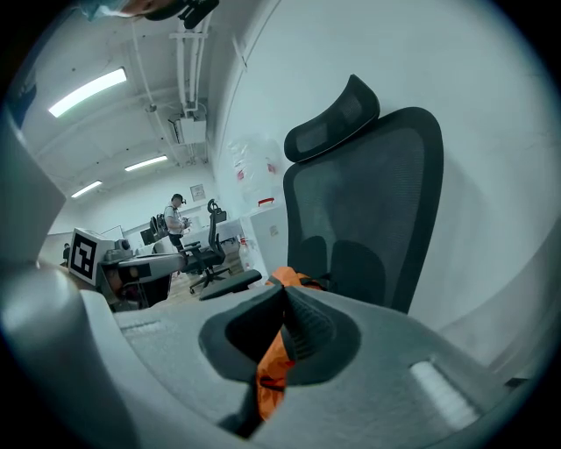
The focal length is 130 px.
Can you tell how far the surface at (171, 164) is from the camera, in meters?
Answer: 3.765 meters
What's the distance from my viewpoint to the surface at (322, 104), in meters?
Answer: 0.430 meters
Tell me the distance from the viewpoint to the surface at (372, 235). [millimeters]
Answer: 263 millimeters
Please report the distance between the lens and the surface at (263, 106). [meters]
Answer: 0.759 meters
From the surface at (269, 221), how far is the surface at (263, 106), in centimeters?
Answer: 81.5 centimeters
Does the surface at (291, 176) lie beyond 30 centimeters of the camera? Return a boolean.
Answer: true
